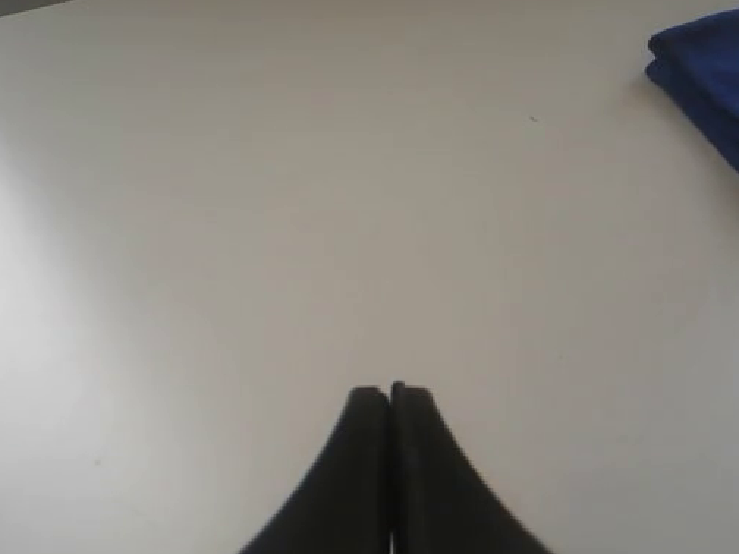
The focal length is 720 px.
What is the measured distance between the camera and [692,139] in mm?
371

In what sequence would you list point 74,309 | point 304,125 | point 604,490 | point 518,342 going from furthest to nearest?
1. point 304,125
2. point 74,309
3. point 518,342
4. point 604,490

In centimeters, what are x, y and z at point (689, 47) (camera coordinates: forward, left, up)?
(39.2, -17.6, 12.6)

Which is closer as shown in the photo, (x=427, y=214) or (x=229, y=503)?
(x=229, y=503)

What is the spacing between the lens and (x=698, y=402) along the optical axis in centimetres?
25.9

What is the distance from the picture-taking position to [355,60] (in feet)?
1.64

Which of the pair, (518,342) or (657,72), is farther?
(657,72)

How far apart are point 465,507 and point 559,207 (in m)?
0.29

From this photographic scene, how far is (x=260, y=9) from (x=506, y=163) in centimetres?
31.5

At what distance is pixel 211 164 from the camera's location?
0.43 metres

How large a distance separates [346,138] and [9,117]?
263mm

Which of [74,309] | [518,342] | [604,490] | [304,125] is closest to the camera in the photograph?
[604,490]

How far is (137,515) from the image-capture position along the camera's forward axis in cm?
26.4

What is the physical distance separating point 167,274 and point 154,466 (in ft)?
0.37

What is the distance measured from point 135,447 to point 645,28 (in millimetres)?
393

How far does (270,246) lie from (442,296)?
97 mm

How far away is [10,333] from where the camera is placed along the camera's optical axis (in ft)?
1.14

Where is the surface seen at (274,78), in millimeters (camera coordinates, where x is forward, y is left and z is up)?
(501, 66, 139)

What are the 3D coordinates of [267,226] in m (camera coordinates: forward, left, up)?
(0.378, 0.053, 0.027)

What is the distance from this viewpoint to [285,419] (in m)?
0.28

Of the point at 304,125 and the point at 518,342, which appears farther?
the point at 304,125

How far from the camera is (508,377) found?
0.921 ft

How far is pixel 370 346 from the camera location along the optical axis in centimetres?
30.5
